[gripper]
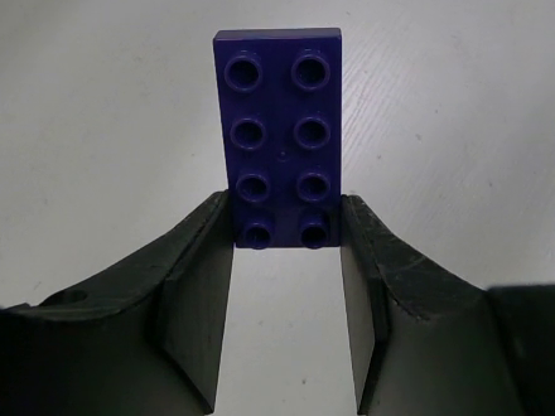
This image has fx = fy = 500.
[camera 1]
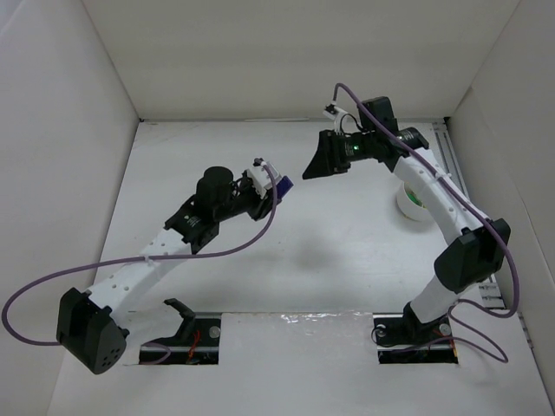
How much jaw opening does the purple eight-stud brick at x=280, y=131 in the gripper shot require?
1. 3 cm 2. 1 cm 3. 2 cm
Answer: 1
